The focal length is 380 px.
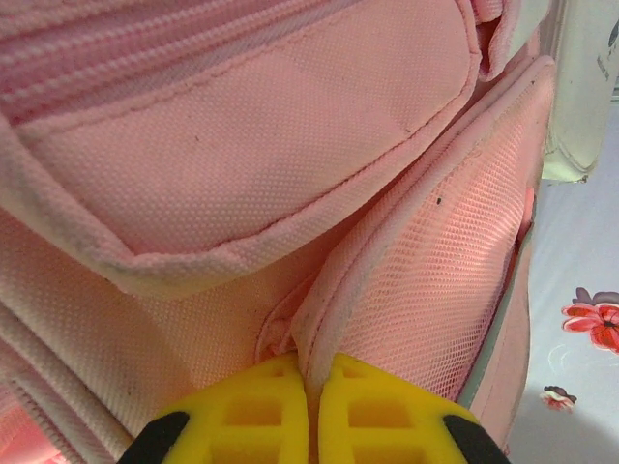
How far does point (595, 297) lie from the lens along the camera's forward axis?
579 millimetres

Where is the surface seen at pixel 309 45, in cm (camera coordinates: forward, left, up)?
(8.5, 0.0, 4.2)

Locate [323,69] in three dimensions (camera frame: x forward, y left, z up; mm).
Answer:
(88, -3, 38)

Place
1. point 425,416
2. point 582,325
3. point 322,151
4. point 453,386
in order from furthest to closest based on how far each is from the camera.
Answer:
point 582,325
point 453,386
point 322,151
point 425,416

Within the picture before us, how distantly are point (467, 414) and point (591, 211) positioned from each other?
690mm

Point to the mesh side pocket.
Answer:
(455, 260)

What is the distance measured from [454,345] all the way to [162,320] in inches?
4.15

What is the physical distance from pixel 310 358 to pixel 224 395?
1.8 centimetres

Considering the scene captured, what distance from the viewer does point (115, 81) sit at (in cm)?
6.3

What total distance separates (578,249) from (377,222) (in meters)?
0.656

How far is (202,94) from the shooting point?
0.235 feet

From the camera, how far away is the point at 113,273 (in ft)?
0.198

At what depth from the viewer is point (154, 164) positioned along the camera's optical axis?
64mm

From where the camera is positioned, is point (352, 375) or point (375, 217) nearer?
point (352, 375)

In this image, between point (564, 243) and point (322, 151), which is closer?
point (322, 151)

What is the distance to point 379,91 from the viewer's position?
0.315 feet

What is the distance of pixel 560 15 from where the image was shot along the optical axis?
9.84 inches

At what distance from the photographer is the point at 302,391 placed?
2.81 inches
